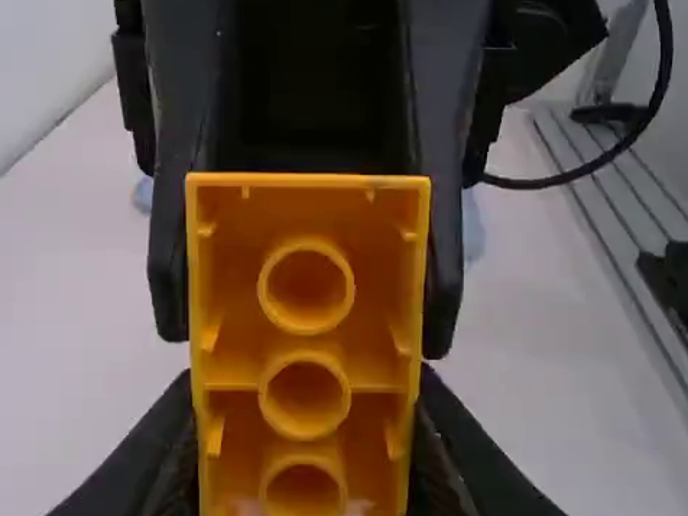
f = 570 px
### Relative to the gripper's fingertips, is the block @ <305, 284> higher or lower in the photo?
higher

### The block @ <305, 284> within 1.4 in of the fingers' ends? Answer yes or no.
yes

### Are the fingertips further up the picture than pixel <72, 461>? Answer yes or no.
yes

